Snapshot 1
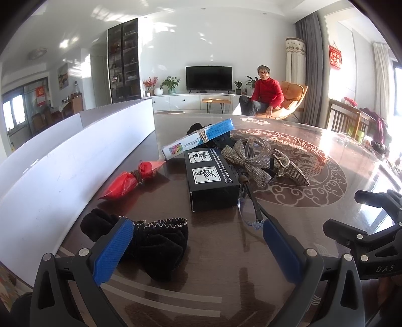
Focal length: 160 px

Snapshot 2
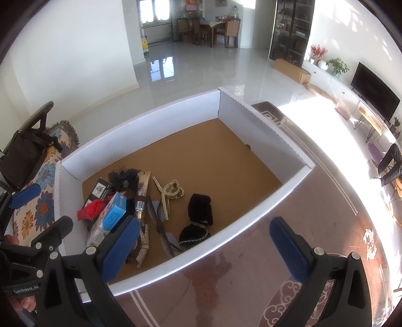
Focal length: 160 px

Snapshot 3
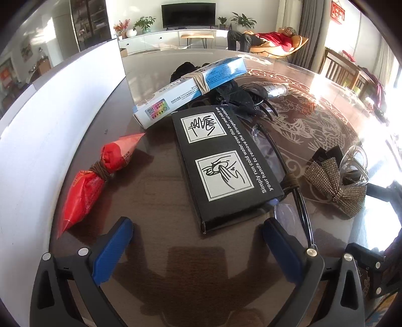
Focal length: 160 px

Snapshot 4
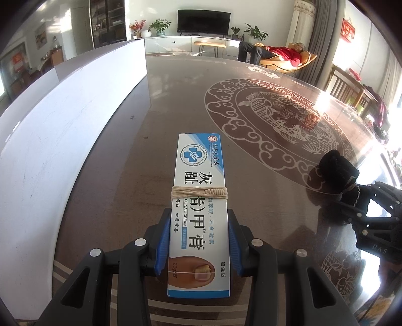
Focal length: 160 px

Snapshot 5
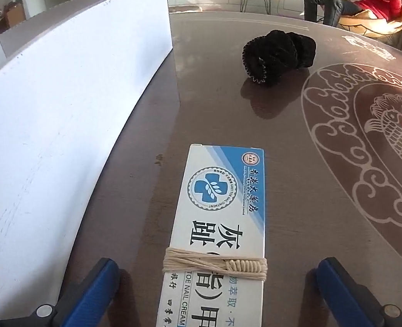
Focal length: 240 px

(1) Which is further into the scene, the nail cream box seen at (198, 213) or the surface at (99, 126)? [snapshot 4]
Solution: the surface at (99, 126)
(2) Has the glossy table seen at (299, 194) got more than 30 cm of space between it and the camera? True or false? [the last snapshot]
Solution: false
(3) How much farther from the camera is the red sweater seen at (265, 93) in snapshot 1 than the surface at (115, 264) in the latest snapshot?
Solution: 150.2 cm
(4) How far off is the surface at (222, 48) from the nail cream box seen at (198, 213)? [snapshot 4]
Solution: 276.2 cm
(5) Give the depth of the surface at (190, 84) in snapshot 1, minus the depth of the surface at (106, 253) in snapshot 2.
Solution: 261.5 cm
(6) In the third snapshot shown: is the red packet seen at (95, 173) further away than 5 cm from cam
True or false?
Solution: true
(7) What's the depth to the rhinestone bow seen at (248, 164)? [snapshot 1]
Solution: 23.2 cm
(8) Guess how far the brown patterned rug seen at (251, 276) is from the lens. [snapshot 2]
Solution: 23.2 cm
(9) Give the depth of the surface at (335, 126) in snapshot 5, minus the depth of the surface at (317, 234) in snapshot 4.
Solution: 6.4 cm
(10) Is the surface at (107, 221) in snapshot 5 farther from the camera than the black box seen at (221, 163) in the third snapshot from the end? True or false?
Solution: true
